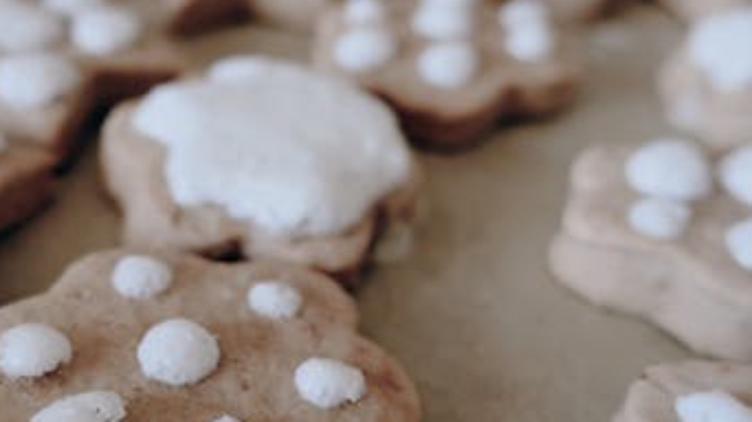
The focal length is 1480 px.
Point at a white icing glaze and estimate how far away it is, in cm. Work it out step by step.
Location: (275, 146)
Endpoints: (135, 117), (410, 170)
Apparent size = sqrt((410 - 135)^2 + (170 - 117)^2) = 280 px
True size: about 4.3 cm
Depth = focal length * true size / apparent size = 1480 * 4.3 / 280 = 22.7 cm
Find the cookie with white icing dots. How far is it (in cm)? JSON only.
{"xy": [174, 414], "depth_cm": 19.2}
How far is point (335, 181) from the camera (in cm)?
22.4
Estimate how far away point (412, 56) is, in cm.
26.0
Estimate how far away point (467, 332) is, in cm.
22.4
